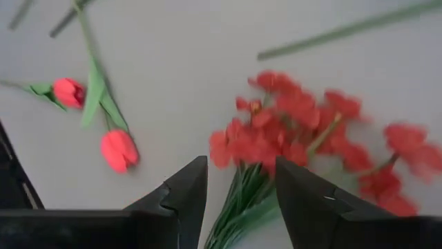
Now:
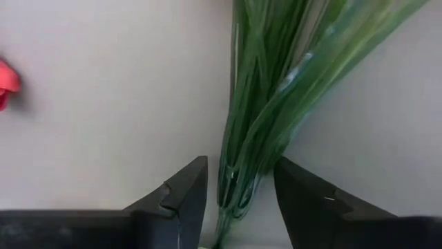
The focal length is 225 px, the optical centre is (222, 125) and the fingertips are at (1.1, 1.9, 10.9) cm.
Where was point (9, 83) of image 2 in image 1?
[136, 161]
